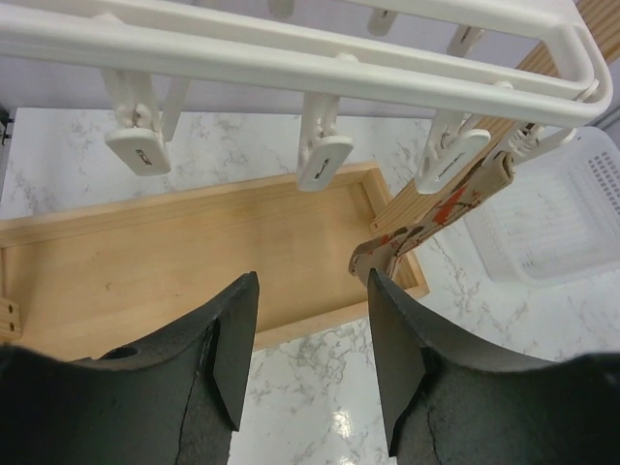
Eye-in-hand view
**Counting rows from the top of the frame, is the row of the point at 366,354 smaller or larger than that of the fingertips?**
larger

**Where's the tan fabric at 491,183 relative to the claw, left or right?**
right

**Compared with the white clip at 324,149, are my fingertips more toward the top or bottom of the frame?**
bottom

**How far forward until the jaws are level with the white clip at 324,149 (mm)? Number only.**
35

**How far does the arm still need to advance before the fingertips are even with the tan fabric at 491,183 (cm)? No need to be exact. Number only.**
9

